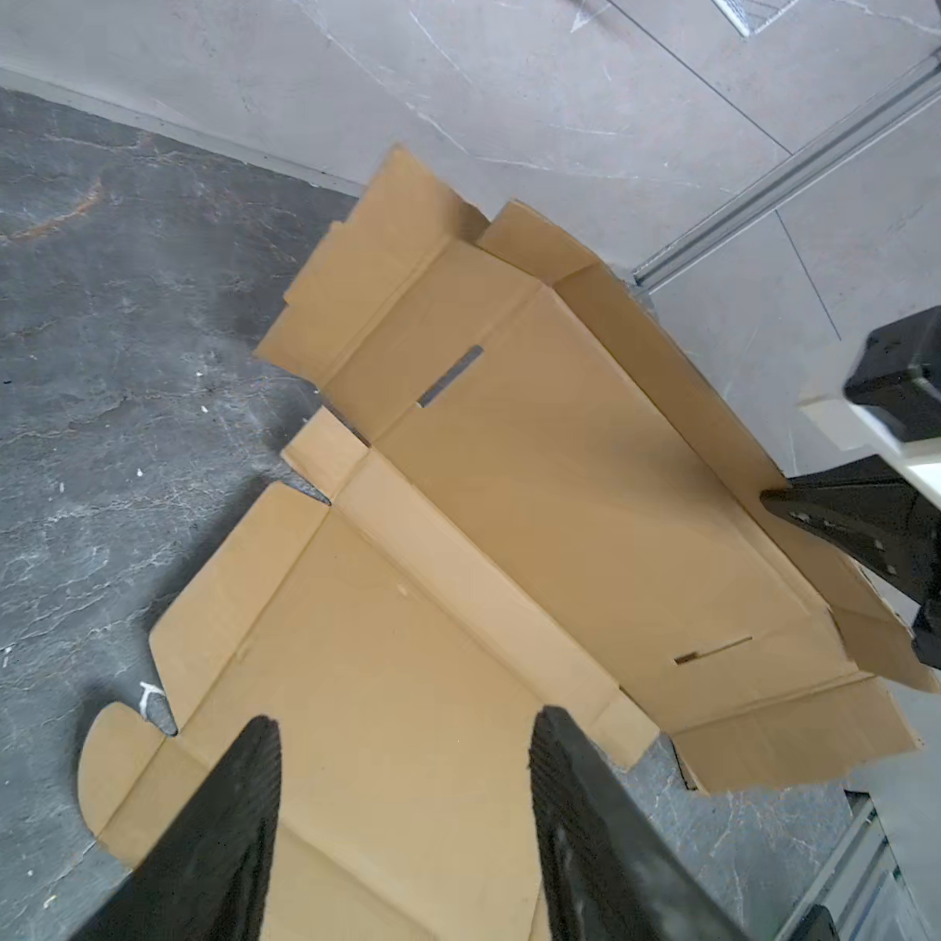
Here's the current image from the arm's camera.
1. What's the distance between the gripper's fingertips and the ragged slit at <469, 357>, in inches? Reply in plain English.
Measured from the fingertips, the ragged slit at <469, 357> is 10.0 inches away.
2. Is the separation between the cardboard box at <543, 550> and the tool tip below 20 inches? Reply YES or NO.
YES
